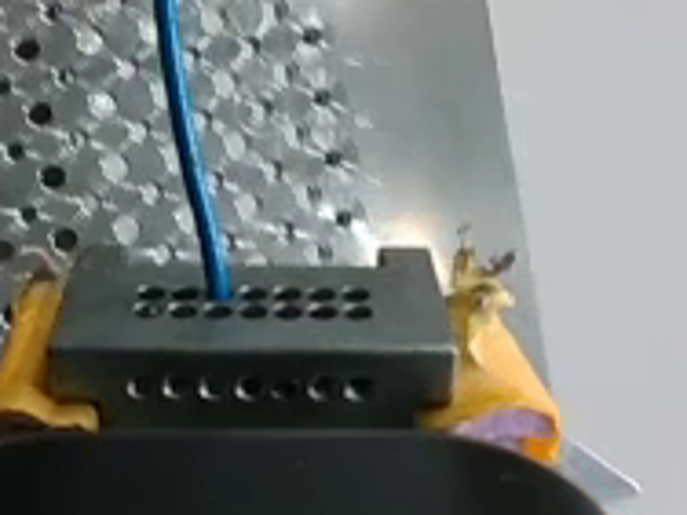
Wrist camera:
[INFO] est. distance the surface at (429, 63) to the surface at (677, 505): 199 mm
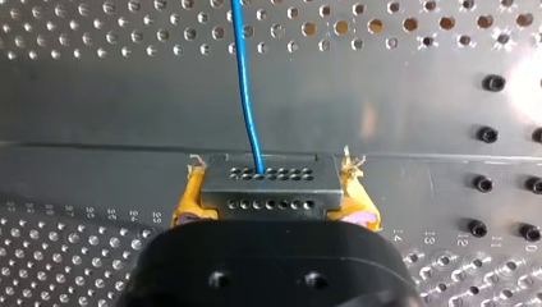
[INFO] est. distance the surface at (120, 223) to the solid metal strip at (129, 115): 89 mm
